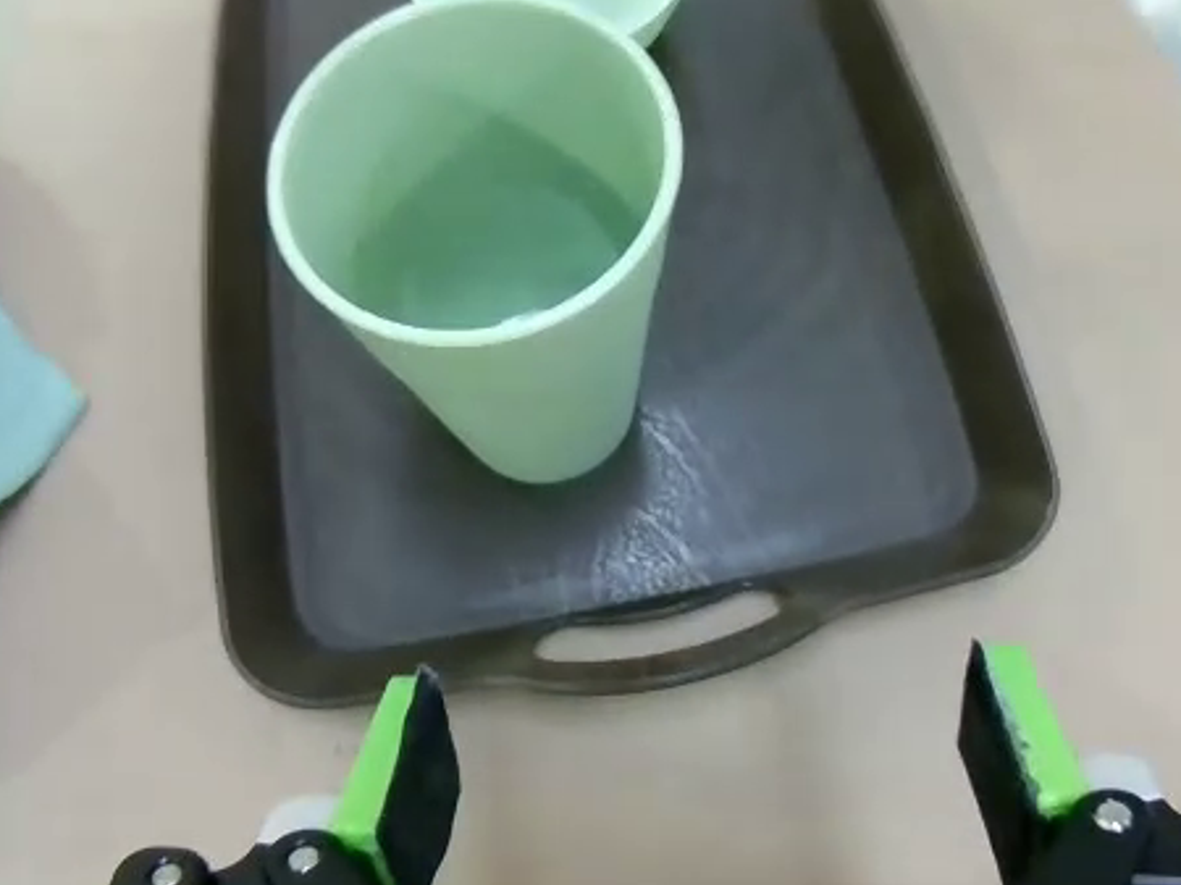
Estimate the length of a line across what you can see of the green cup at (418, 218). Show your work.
Physical size ≈ 8.4 cm
Endpoints: (269, 189), (660, 267)
Apparent size = sqrt((660 - 269)^2 + (267 - 189)^2) = 399 px
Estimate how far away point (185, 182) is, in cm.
38.0
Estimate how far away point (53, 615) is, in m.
0.31
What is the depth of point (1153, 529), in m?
0.33
